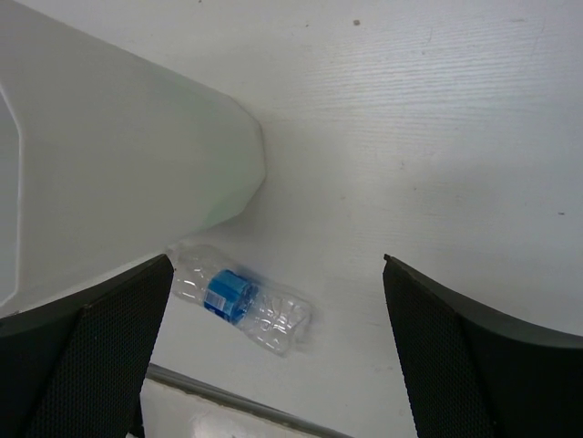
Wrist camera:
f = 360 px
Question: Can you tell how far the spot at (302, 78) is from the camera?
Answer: Approximately 15.6 in

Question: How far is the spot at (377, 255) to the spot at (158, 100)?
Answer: Approximately 10.4 in

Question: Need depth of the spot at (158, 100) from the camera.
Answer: Approximately 10.5 in

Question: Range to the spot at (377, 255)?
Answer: Approximately 15.4 in

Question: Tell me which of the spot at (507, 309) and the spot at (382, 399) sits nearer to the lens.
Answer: The spot at (507, 309)

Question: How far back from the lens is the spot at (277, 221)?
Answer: Approximately 17.3 in

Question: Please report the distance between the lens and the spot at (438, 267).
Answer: Approximately 14.4 in

